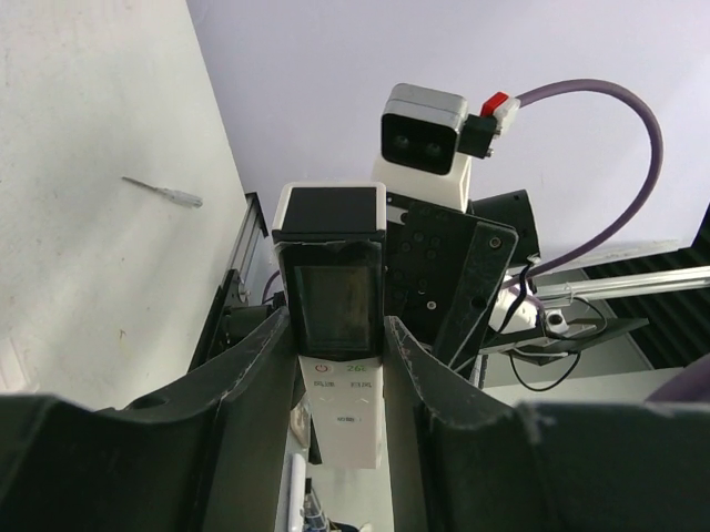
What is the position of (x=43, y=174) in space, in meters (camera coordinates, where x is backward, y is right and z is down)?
(-0.279, -0.200, -0.063)

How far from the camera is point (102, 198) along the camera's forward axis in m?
0.34

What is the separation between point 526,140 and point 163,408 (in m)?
0.82

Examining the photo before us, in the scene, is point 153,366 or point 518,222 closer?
point 518,222

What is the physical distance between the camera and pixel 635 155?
807 mm

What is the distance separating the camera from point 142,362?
0.37 meters

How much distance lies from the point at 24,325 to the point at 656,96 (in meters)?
0.90

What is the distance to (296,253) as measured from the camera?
10.9cm

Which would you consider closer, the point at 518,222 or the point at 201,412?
the point at 201,412

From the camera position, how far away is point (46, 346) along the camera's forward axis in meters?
0.27

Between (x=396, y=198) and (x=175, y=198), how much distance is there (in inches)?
11.88

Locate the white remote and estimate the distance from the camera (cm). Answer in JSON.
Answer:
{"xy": [330, 278], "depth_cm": 11.5}

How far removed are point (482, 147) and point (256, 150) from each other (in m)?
0.56

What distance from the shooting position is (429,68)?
0.67 metres

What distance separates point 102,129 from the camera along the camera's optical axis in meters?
0.35

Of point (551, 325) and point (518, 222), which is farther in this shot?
point (551, 325)

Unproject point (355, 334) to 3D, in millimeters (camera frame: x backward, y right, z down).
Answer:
(-131, 1, 19)

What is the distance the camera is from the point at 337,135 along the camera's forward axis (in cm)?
72.4
